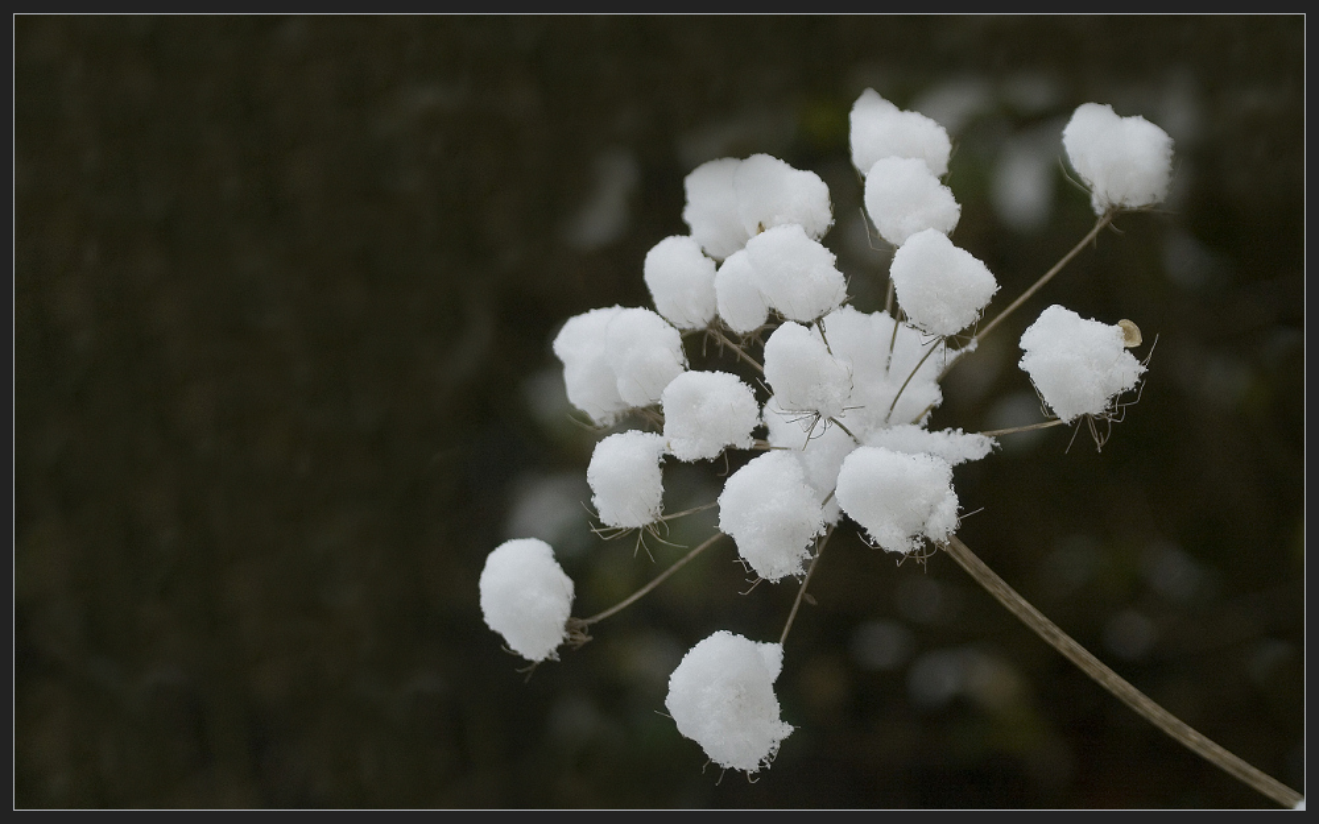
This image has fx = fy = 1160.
Q1. Give the depth of the plant stem at (1116, 680) relative to the camera.
A1. 145 mm

Q2. how far is the snowball at (730, 700) from the plant stem at (1116, 680) in real life
A2. 49 mm

Q3. I'd like the distance from the camera to the snowball at (730, 700).
A3. 143 mm

Q4. Say how far the spot at (660, 367) is from the spot at (720, 679).
A4. 41 mm

Q5. Please report the distance between the lens and the spot at (790, 355).
A5. 136 mm

Q6. i need the depth for the spot at (620, 462)
A6. 151 mm

